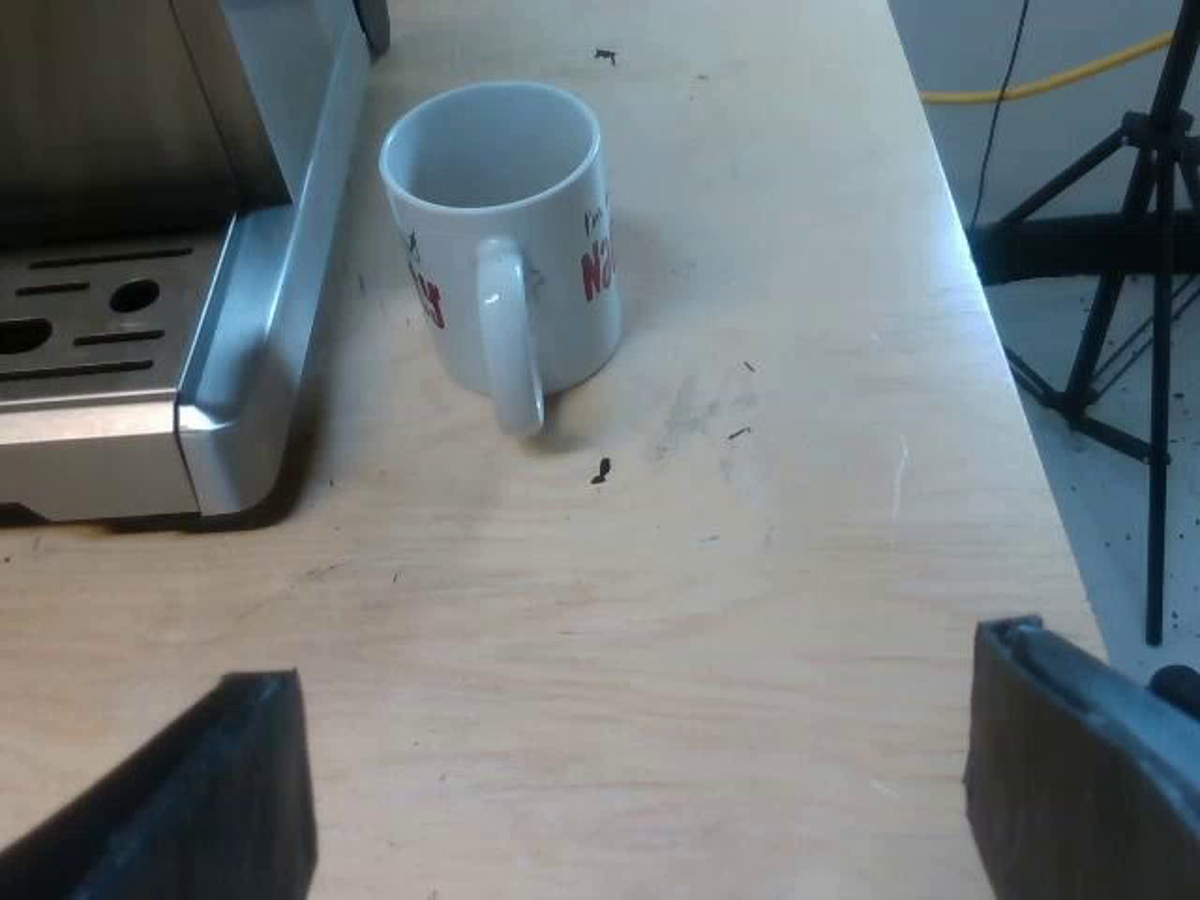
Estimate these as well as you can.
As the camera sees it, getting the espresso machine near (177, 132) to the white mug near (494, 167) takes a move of 0.12 m right, 0.01 m down and 0.01 m forward.
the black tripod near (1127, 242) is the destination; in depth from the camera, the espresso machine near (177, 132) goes farther
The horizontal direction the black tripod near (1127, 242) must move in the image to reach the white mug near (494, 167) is left.
